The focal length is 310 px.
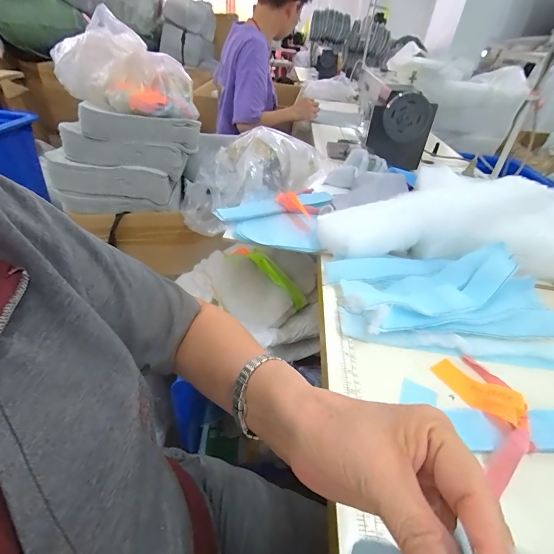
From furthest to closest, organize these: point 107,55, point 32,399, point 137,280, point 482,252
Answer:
point 107,55, point 482,252, point 137,280, point 32,399

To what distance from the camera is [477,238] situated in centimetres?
52.3

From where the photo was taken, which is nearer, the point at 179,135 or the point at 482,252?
the point at 482,252

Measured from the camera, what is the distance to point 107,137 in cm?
69.0

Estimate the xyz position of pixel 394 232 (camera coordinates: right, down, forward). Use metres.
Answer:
(0.204, -0.078, 0.542)

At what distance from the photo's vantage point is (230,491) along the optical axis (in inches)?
15.45

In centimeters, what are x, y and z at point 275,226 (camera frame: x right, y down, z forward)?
(-0.3, -10.1, 61.8)

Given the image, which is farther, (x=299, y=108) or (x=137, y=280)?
(x=299, y=108)

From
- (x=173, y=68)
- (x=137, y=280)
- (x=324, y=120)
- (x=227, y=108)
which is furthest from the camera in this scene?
(x=324, y=120)

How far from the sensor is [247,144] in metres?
0.69

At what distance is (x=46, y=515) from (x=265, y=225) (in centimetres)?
51.6

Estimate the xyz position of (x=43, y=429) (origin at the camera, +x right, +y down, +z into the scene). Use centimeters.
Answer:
(-12.7, 8.3, 16.9)

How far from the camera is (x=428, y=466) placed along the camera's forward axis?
0.15 meters

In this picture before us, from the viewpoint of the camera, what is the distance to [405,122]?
2.645 feet

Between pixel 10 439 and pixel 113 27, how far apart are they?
830mm

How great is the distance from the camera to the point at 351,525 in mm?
253

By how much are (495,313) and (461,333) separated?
7.3cm

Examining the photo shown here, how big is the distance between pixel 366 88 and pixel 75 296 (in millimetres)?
1196

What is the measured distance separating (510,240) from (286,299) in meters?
0.43

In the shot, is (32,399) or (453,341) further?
(453,341)

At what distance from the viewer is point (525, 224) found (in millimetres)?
513

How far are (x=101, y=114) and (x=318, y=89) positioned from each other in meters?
1.83

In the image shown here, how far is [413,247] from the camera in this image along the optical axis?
54.2 cm
